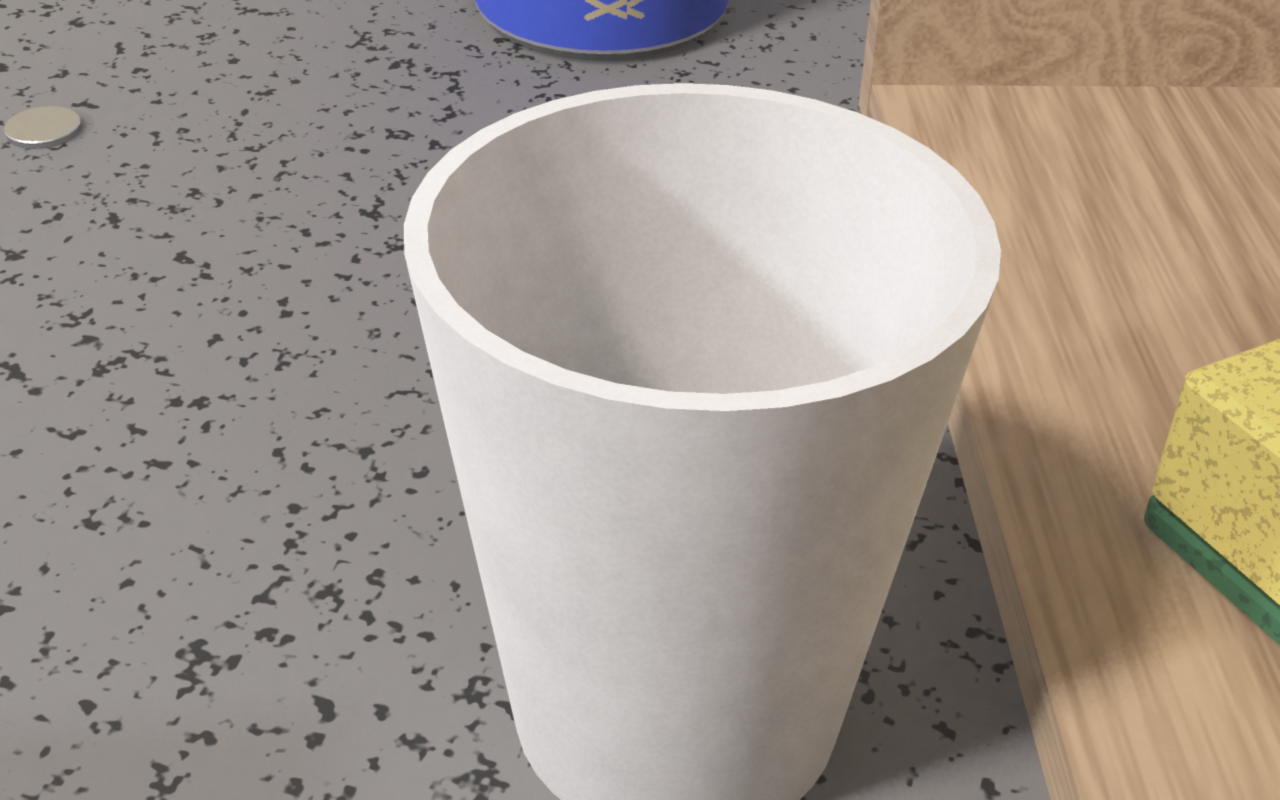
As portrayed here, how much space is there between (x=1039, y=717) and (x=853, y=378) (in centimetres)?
10.2

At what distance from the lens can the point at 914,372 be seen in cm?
18.3

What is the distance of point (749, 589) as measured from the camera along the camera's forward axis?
20.0 centimetres

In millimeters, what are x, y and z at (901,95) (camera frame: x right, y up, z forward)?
(66, 77, 406)

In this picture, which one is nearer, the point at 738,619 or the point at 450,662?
the point at 738,619

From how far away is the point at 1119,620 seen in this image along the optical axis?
0.265 meters

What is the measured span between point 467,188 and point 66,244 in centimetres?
18.4

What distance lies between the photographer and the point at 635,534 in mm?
193

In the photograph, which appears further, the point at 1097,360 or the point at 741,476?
the point at 1097,360

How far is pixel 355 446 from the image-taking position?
314 mm

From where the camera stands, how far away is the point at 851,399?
18.0 centimetres

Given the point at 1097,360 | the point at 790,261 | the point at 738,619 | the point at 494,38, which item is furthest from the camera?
the point at 494,38

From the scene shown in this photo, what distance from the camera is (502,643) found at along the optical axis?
23.5 cm

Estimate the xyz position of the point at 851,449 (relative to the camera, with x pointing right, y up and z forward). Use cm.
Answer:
(2.5, -0.6, 18.7)

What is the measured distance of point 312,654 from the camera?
0.272 metres

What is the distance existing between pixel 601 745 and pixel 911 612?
0.250 feet

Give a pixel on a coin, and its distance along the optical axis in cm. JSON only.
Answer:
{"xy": [42, 127], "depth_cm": 40.5}

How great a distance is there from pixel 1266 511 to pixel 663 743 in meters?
0.105
